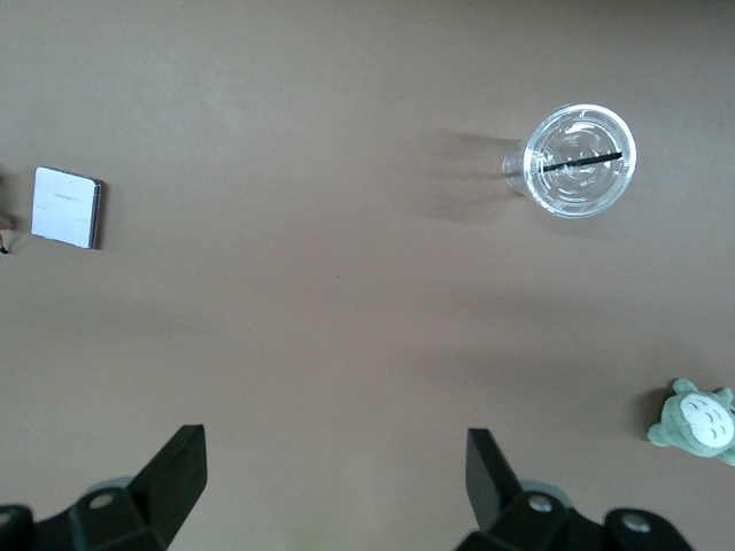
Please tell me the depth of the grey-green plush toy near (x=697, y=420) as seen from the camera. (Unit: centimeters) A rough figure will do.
Looks like 53 cm.
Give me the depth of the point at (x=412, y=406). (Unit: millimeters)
About 598 mm from the camera.
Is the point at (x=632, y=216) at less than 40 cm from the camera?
No.
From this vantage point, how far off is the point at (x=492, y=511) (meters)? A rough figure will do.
It's roughly 0.12 m from the lens.
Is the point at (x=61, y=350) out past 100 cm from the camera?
No.
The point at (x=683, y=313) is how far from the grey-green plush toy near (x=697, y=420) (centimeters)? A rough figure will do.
Around 13 cm, point to point.
